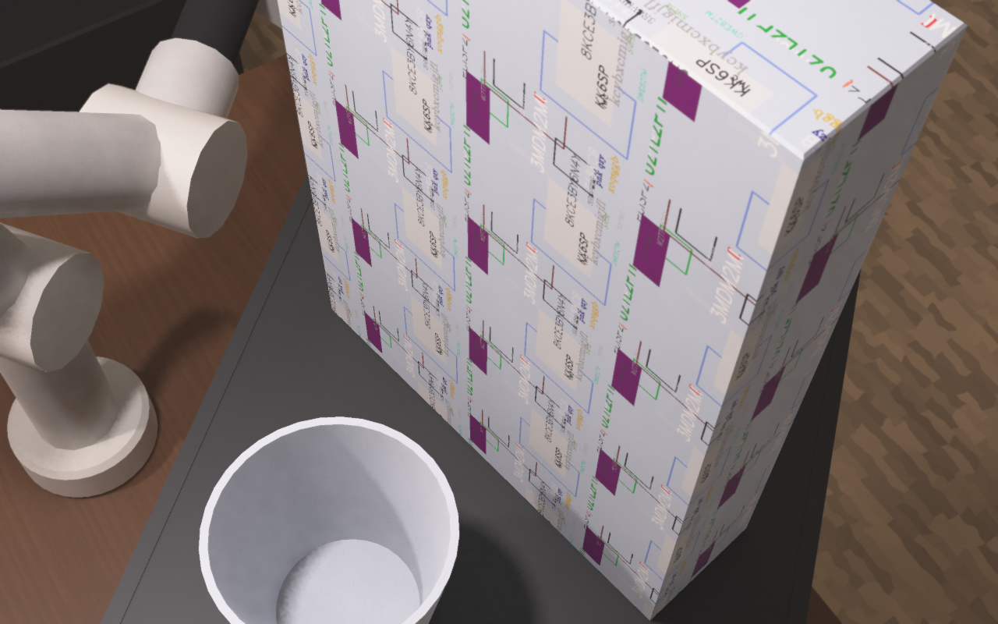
Seen from the camera, the box @ 610,232 lies at a depth of 351 millimeters.
As the crow flies, the box @ 610,232 to point 327,47 is 129 millimeters.
Taking depth into account, point 153,229 and point 58,485 are 224 millimeters apart.
Seen from the camera, point 776,154 lies at a depth of 276 millimeters.
